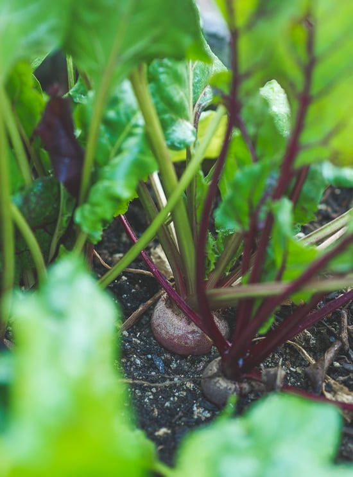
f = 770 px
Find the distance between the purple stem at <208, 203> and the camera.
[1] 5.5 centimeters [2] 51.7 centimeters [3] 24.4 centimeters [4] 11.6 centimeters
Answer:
2
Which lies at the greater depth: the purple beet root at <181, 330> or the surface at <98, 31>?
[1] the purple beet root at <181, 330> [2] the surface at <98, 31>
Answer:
1
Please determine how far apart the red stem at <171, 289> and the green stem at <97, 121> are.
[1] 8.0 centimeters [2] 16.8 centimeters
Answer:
2
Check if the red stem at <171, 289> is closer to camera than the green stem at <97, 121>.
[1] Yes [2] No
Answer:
2
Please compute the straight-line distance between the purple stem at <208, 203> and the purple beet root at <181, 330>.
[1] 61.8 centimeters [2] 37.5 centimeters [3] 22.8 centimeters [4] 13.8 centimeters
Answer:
4
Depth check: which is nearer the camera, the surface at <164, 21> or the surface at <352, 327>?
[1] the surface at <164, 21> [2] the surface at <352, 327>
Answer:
1
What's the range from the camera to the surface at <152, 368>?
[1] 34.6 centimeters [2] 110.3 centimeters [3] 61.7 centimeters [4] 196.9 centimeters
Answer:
3
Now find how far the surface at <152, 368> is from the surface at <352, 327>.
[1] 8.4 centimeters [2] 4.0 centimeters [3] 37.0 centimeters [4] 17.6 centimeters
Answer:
4
